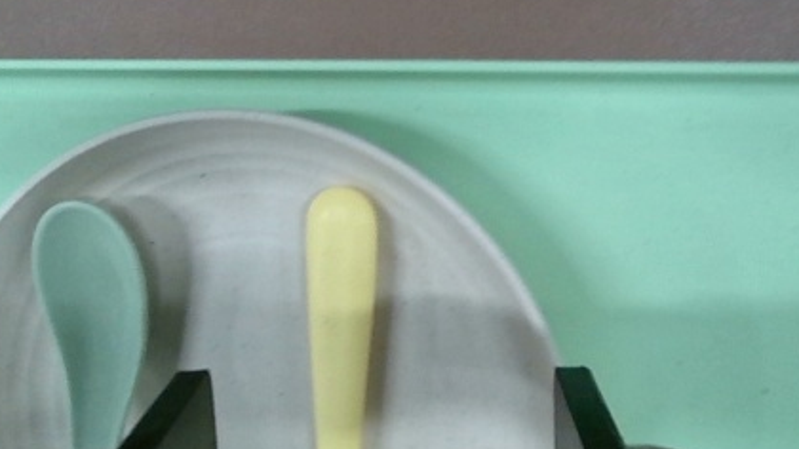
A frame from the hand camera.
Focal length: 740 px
To slide the light green rectangular tray at 780,255 away from the centre of the photo, which side of it should I push, right or left?

left

For the longest reach from an image edge to the plate at 210,189, should the arm enter from the left or right edge?

right

